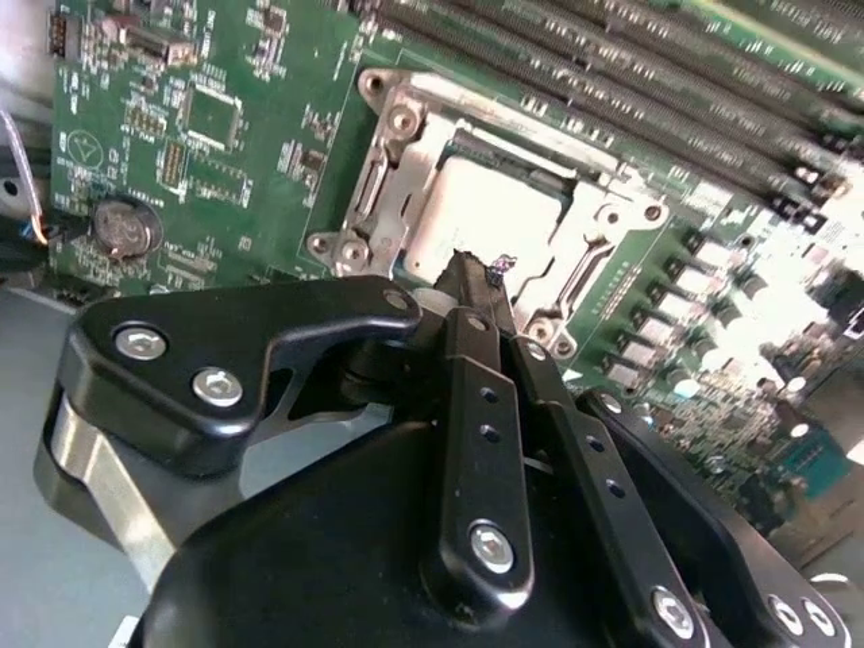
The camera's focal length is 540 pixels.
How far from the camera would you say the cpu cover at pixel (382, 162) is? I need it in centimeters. 16.3
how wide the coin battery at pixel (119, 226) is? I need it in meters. 0.025
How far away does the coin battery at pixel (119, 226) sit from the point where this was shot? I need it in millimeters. 184
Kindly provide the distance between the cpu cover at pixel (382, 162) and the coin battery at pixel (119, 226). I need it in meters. 0.097
